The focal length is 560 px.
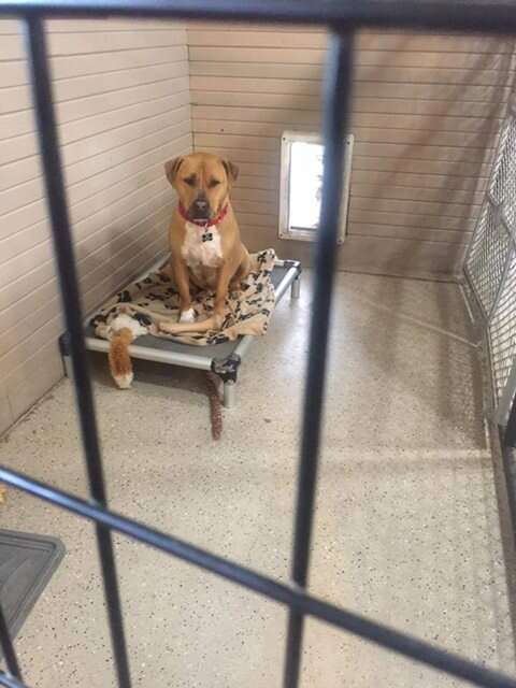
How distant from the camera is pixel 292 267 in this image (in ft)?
9.53

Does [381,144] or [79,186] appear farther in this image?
[381,144]

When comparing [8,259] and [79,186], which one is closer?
[8,259]

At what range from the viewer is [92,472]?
0.55 m

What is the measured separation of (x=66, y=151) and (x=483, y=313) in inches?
78.5

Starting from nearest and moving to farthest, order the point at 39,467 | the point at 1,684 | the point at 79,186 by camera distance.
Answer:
the point at 1,684, the point at 39,467, the point at 79,186

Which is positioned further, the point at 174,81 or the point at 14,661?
the point at 174,81

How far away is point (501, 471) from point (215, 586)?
1.03 m

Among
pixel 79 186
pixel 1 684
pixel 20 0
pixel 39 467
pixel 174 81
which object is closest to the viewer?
pixel 20 0

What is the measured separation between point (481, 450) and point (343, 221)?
160 centimetres

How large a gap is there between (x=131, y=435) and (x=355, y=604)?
95 cm

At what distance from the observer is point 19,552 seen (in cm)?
153

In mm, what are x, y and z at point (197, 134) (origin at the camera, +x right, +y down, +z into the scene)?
(-350, -1204, 3217)

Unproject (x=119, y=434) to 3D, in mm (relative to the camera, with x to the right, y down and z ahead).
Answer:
(-492, 323, 1987)

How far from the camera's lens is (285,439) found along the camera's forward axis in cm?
201

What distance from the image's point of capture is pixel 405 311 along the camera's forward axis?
2904mm

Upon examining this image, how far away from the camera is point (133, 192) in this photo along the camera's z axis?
2682mm

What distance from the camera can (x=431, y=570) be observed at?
1.54 meters

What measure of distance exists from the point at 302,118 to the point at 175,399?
176cm

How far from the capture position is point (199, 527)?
5.38 feet

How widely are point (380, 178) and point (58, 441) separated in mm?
2191

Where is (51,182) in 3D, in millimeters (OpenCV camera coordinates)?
(-168, -131, 453)

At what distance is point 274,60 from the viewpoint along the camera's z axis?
294 centimetres
